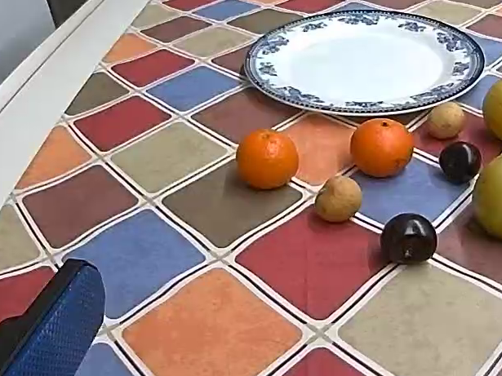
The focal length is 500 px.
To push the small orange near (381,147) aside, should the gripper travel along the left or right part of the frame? right
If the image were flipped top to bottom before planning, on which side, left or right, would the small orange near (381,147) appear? right
